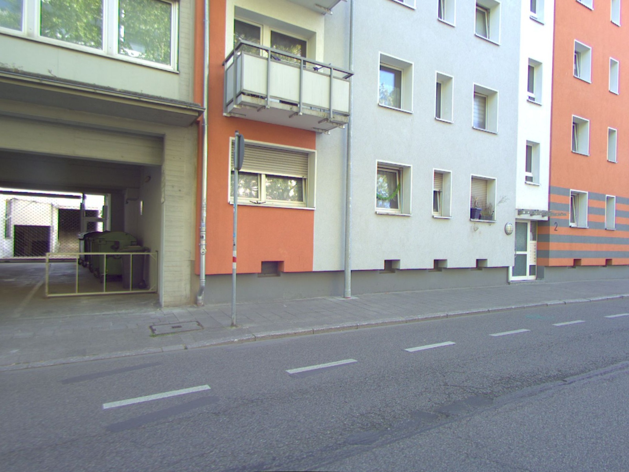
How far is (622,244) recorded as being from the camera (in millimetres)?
17814

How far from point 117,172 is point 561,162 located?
15800mm

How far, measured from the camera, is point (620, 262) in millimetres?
18040

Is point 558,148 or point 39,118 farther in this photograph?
point 558,148

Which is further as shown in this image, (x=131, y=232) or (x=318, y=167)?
(x=131, y=232)

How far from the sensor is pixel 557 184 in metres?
14.9

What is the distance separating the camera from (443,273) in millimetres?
11964

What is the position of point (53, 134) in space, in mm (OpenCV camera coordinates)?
(-4908, -1832, 7074)

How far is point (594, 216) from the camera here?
16405 millimetres

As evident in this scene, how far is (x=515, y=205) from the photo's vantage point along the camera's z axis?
1360 centimetres

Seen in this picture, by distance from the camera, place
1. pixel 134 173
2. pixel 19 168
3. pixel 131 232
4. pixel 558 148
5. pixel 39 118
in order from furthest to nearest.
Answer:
pixel 558 148 → pixel 131 232 → pixel 134 173 → pixel 19 168 → pixel 39 118

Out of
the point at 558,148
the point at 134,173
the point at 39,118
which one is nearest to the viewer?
the point at 39,118

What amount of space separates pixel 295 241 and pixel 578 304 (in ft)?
23.7

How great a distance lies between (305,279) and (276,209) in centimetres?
184

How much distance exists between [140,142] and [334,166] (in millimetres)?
4427

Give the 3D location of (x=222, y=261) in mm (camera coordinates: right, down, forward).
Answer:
(-1955, 521, 8079)

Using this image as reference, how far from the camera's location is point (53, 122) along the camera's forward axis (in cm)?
707

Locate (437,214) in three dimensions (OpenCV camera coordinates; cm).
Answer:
(357, -61, 1145)

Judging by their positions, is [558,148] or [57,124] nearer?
[57,124]

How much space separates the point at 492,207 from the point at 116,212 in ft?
49.2

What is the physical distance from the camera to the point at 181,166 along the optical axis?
306 inches

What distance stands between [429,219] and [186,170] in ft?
22.8

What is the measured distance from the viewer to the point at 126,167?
1187cm
